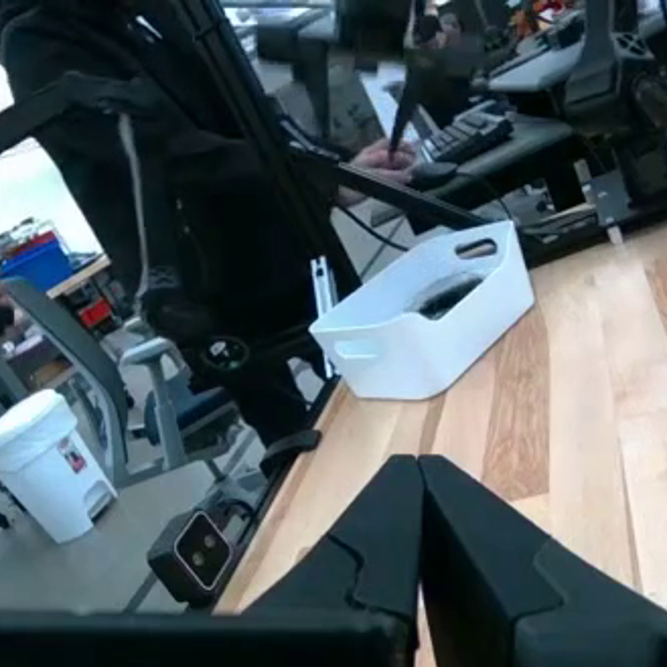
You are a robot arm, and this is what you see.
Prompt: What's the minimum gripper opening that fits around the white perforated basket?
Response: 21 centimetres

Prompt: how far away is the dark hoodie near x=55, y=37 from the white perforated basket near x=402, y=353
Response: 56 centimetres

Prompt: Of the two, the white perforated basket and the dark hoodie near x=55, y=37, which is closest to the camera?
Response: the white perforated basket

